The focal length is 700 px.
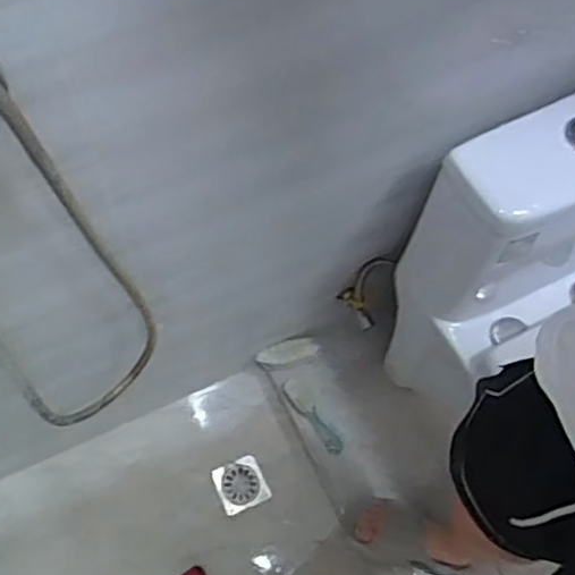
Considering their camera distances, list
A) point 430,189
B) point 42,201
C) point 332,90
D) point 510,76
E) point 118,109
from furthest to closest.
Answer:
point 430,189 → point 510,76 → point 332,90 → point 42,201 → point 118,109

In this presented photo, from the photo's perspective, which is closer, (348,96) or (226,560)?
(348,96)

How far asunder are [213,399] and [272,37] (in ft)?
3.401

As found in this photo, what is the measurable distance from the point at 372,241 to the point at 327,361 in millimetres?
421

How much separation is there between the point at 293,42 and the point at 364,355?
105.9 centimetres

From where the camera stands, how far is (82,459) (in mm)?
1449

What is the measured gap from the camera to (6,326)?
861mm

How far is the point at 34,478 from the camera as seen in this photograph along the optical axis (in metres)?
1.412

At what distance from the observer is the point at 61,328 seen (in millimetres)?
960

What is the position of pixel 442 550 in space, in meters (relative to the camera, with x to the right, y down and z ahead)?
(0.295, 0.504, 1.384)

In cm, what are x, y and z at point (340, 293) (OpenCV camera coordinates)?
(10.3, 1.1, 139.4)

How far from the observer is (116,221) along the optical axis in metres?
0.774

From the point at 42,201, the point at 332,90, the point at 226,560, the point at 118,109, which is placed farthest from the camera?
the point at 226,560

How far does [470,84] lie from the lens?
0.964m

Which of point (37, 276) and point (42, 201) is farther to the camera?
point (37, 276)

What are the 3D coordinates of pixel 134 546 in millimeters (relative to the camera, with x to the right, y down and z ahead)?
(-311, 522, 1407)

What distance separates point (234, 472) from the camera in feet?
4.897

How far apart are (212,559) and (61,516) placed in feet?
1.039

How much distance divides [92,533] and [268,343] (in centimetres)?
52.4

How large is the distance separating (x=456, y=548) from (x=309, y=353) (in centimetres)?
46.9

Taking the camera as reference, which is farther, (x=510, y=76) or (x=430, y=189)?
(x=430, y=189)

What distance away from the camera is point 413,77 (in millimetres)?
876

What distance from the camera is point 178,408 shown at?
5.014 ft
